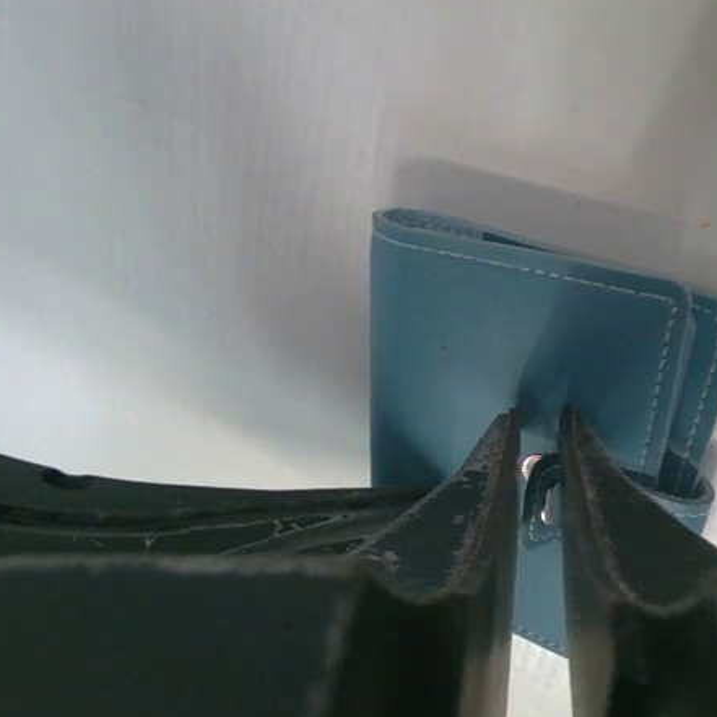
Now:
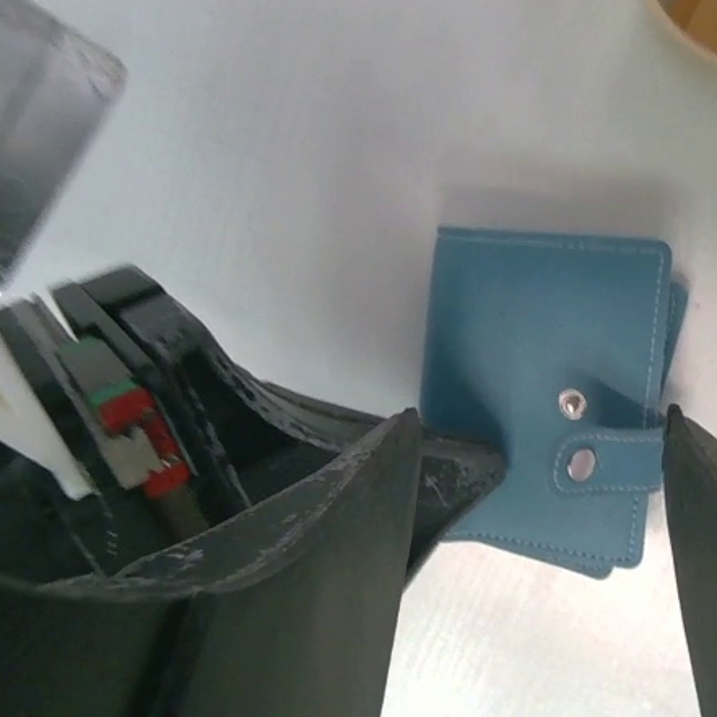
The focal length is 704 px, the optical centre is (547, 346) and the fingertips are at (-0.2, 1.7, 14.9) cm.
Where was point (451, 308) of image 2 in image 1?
[391, 338]
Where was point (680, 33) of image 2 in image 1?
out of view
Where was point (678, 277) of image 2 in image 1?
out of view
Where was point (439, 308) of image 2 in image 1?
[380, 335]
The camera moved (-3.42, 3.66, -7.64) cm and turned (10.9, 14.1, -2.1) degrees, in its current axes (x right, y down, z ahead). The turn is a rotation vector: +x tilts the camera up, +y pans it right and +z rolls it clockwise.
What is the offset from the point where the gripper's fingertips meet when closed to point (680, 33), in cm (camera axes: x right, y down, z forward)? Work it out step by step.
Same point in image 1: out of view, so can't triangulate
Depth by eye ≈ 19.2 cm
Right of the camera = (x − centre x) × depth / focal length = (680 − 547) × 19.2 / 704 = 3.6 cm
Down from the camera = (y − centre y) × depth / focal length = (33 − 346) × 19.2 / 704 = -8.5 cm
Offset = (right, down, depth) − fingertips = (3.6, -8.5, 19.2) − (-0.2, 1.7, 14.9) = (3.8, -10.2, 4.3) cm
If I closed now, would that point be between the fingertips? no
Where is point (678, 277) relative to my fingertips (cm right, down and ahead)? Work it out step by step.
Same point in image 1: out of view, so can't triangulate
Depth by eye ≈ 21.8 cm
Right of the camera = (x − centre x) × depth / focal length = (678 − 547) × 21.8 / 704 = 4.1 cm
Down from the camera = (y − centre y) × depth / focal length = (277 − 346) × 21.8 / 704 = -2.1 cm
Offset = (right, down, depth) − fingertips = (4.1, -2.1, 21.8) − (-0.2, 1.7, 14.9) = (4.3, -3.8, 6.9) cm
If I closed now, would that point be between the fingertips? no
